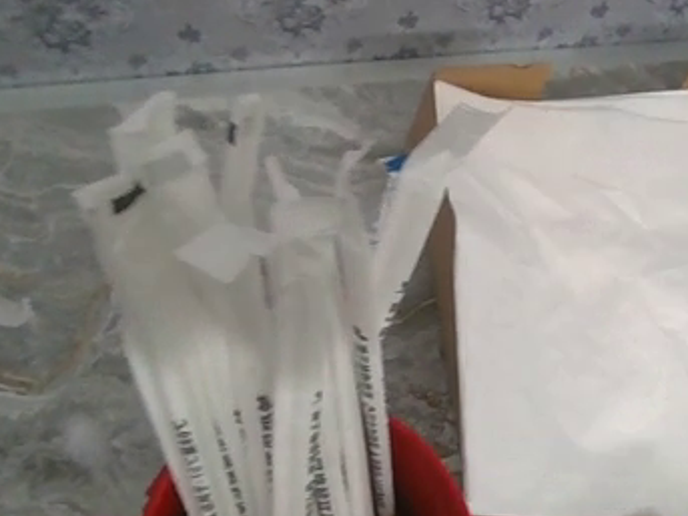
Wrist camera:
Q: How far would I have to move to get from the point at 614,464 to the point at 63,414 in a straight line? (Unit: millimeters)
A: 231 millimeters.
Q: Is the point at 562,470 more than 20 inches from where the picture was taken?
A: No.
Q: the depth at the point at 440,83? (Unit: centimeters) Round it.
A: 37 centimeters.
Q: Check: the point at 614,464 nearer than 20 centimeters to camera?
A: No.
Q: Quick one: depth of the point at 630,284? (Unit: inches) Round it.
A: 14 inches.
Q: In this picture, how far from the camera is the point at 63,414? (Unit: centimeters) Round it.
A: 34 centimeters.
